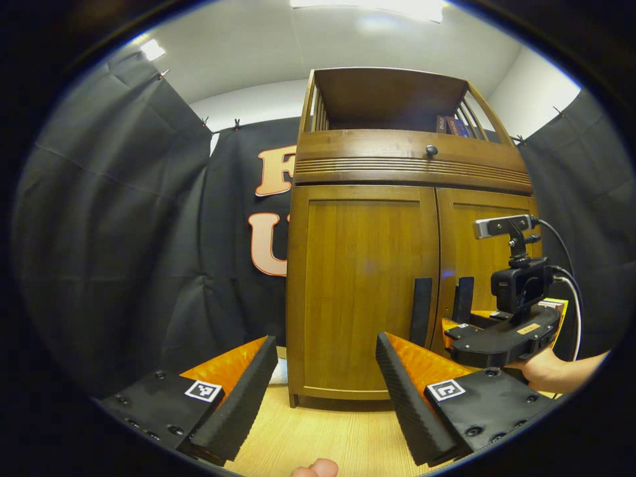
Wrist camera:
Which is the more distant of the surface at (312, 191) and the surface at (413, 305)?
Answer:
The surface at (312, 191) is further.
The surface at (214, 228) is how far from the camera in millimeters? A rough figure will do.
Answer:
Its depth is about 927 mm.
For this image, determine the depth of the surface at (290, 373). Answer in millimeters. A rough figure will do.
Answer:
It's 358 mm away.
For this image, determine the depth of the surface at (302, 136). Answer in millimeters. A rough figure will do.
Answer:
Its depth is about 430 mm.
